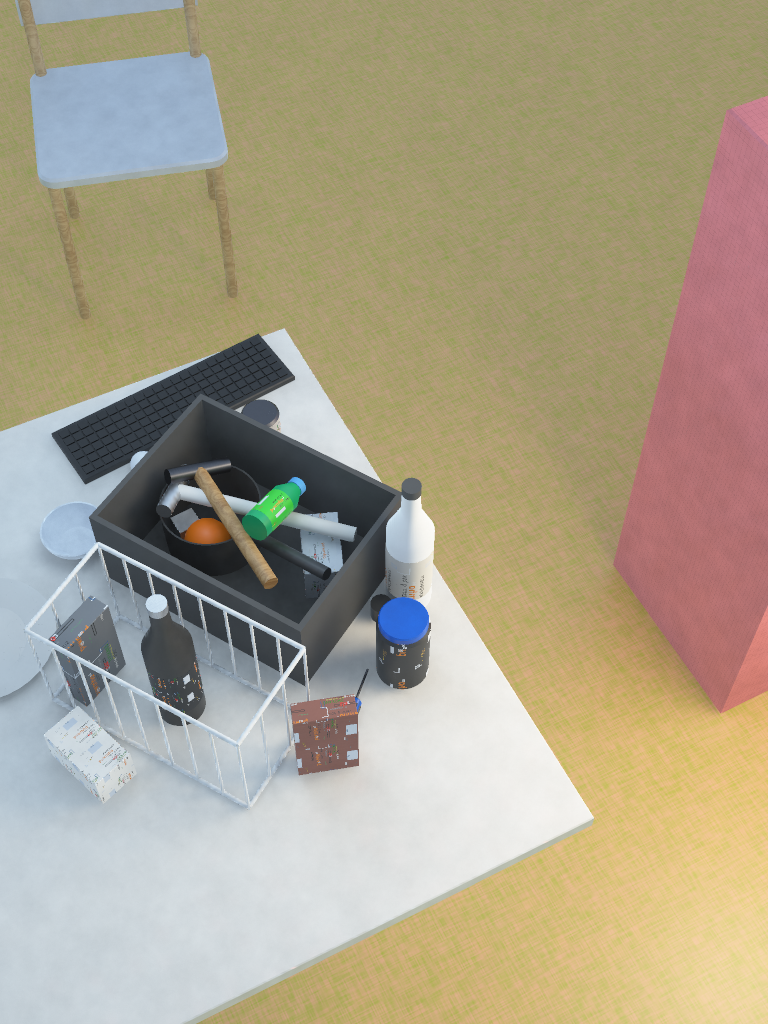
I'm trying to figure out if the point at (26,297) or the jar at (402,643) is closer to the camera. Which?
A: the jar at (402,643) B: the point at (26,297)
A: the jar at (402,643)
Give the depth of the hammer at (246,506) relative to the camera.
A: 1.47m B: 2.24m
B: 2.24m
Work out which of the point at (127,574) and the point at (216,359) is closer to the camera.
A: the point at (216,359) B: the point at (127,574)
B: the point at (127,574)
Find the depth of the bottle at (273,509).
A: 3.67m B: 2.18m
B: 2.18m
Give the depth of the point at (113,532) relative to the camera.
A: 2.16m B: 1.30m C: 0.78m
A: 2.16m
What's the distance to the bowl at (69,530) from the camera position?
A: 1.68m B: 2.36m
B: 2.36m
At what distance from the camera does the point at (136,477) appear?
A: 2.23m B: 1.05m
A: 2.23m
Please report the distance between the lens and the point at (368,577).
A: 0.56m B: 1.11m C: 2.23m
C: 2.23m
